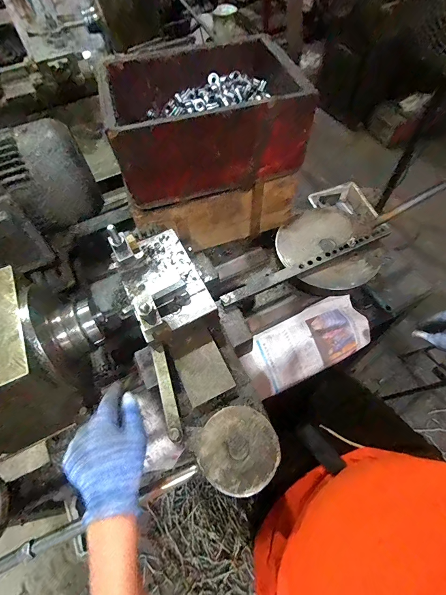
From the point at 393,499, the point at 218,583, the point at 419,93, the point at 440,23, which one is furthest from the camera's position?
the point at 419,93

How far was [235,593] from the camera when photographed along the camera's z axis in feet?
3.143

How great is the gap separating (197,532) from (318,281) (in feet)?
3.177

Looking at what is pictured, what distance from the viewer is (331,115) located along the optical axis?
7.036ft

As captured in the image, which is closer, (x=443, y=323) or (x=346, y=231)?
(x=443, y=323)

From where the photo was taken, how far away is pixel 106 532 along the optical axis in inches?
11.33

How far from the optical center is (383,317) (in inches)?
24.92

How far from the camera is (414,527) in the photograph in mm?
225

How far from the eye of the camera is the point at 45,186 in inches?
21.58

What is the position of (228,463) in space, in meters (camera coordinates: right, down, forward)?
(0.007, 0.204, 0.371)

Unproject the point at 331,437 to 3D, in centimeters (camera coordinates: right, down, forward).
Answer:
(19.3, 24.9, 53.7)

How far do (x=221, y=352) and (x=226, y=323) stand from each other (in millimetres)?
55

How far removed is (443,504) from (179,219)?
22.45 inches

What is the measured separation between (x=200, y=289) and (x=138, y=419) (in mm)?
200

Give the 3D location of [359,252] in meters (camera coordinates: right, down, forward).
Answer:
(0.245, -0.081, 0.544)

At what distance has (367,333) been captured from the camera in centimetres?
61.9

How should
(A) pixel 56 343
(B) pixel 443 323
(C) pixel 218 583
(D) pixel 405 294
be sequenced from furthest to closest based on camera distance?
(C) pixel 218 583
(D) pixel 405 294
(B) pixel 443 323
(A) pixel 56 343

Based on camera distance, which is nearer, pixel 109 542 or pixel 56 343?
pixel 109 542

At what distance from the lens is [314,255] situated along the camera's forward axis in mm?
546

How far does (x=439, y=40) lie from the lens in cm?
152.3

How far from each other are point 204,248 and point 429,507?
59.4 cm

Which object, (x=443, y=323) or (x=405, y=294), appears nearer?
(x=443, y=323)

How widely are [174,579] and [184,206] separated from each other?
1.159 meters
